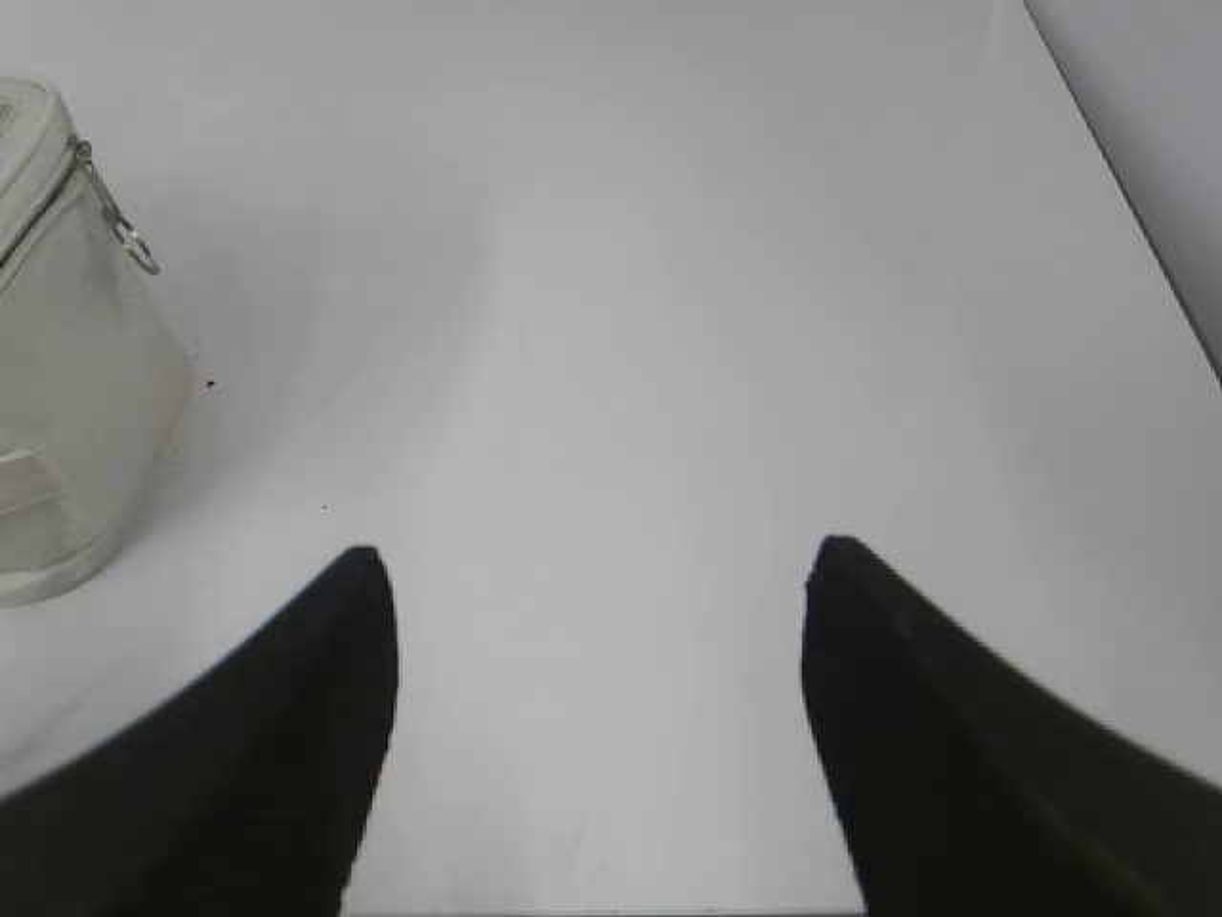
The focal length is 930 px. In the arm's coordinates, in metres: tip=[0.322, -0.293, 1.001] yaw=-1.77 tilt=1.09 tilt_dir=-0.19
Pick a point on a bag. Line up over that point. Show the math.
Bag: at (67, 383)
Going straight down, the gripper lands: below the image
Error right in the image ≈ -0.176 m
Error up in the image ≈ 0.152 m
Image right, in the arm's axes = (cos(yaw), sin(yaw)) = (cos(-1.77), sin(-1.77)) = (-0.198, -0.980)
Image up, in the arm's axes = (-sin(yaw), cos(yaw)) = (0.980, -0.198)
Move = error right × image right + error up × image up = -0.176 × (-0.198, -0.980) + 0.152 × (0.980, -0.198) = (0.184, 0.142) m
New position = tip + move = (0.322, -0.293) + (0.184, 0.142) = (0.506, -0.151) m
Length of the move = √(0.184² + 0.142²) = 0.232 m
Lined up to begin with (within 0.02 m)? 0.232 ≥ 0.02, so no
